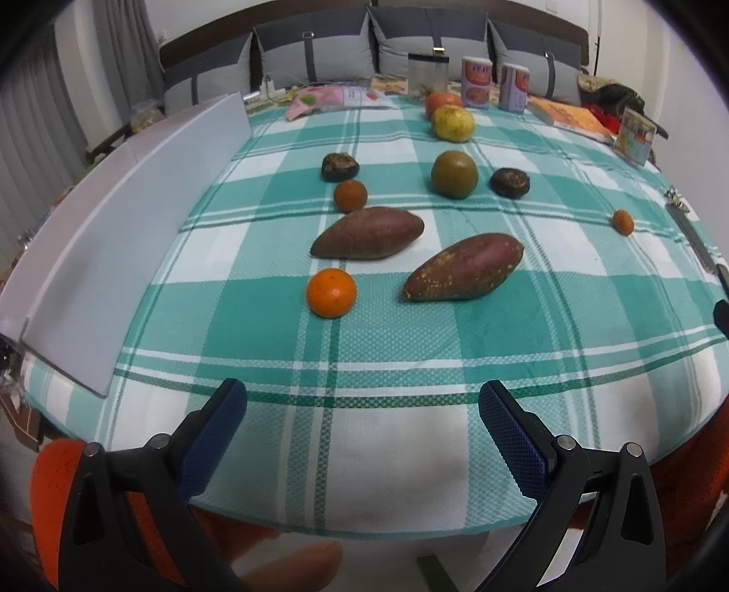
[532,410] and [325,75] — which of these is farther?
[325,75]

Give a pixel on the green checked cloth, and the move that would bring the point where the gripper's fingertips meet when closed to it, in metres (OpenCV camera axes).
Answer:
(365, 355), offset (0.003, -0.002, 0.039)

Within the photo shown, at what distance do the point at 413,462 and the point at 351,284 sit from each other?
114mm

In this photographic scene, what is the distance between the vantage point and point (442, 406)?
5.73 inches

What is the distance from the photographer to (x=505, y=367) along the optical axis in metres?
0.153

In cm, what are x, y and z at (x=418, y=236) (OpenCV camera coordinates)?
(4.4, -4.9, 20.7)

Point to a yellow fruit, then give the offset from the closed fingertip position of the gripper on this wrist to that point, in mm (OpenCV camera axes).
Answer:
(451, 123), offset (123, -275, 179)

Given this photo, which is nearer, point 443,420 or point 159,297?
point 443,420

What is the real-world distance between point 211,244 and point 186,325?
95 mm

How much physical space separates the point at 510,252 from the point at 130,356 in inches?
12.16

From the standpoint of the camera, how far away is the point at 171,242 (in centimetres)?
26.0

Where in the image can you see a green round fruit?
(453, 175)

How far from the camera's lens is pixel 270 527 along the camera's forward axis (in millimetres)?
116

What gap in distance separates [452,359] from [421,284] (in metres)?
0.050

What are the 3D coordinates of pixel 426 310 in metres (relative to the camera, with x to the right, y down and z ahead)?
(0.044, 0.006, 0.184)

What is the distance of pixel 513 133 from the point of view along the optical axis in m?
0.370

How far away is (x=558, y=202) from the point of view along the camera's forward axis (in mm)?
248

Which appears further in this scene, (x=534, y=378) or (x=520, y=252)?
(x=520, y=252)

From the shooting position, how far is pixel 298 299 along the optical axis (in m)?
0.199

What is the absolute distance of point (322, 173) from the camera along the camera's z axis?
11.21 inches

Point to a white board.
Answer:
(117, 236)
